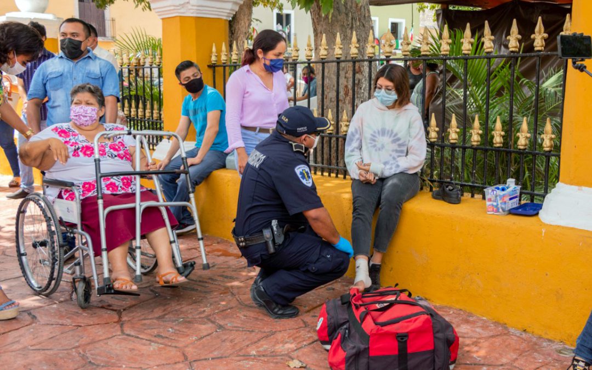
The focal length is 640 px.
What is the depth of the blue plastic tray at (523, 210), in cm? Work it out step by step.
Opposite edges: (509, 209), (540, 209)
True size parallel to the image plane ≈ 19.8 cm
Size in pixels = 540 − 509 = 31 px
Distance from the camera = focal length × true size ÷ size in pixels = 640 × 19.8 ÷ 31 = 408.8 cm
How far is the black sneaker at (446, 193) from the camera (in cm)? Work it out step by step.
Opposite edges: (432, 191), (461, 196)
True size parallel to the image plane ≈ 20.5 cm
Size in pixels = √((461 − 432)² + (196 − 191)²) = 29 px
Distance from the camera = focal length × true size ÷ size in pixels = 640 × 20.5 ÷ 29 = 452.4 cm
